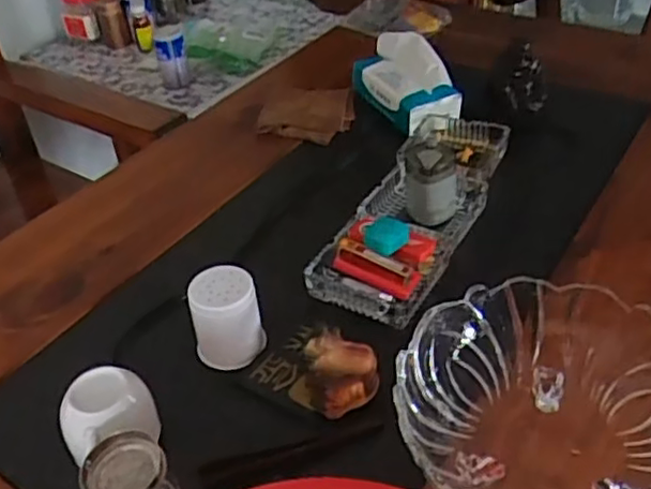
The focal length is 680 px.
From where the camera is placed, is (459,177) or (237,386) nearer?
(237,386)

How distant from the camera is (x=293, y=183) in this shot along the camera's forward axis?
0.894 m

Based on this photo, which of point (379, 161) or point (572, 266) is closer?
point (572, 266)

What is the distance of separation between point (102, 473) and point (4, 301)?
307 mm

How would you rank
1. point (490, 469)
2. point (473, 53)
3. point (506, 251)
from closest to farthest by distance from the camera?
point (490, 469), point (506, 251), point (473, 53)

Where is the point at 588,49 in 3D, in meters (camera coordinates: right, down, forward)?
(0.456, -0.338, 1.181)

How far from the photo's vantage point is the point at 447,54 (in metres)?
1.060

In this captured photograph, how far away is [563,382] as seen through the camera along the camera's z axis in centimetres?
57.9

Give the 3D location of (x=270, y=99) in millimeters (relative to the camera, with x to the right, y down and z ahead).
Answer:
(-84, -221, 1034)

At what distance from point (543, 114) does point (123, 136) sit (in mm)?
710

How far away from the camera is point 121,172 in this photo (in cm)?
88.6

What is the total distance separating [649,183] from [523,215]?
0.515 feet

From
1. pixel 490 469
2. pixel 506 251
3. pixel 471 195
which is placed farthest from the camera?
pixel 506 251

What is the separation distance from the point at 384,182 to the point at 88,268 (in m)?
0.359

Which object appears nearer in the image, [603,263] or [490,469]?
[490,469]

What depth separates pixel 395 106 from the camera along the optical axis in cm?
97.5

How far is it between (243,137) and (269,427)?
1.579ft

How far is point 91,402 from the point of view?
562mm

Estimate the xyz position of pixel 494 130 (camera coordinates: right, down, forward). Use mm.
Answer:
(228, -154, 922)

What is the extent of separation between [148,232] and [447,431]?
0.494 m

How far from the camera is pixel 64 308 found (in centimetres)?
73.9

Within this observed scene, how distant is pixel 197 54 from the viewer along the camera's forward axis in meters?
1.548

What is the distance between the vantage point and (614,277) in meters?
0.715
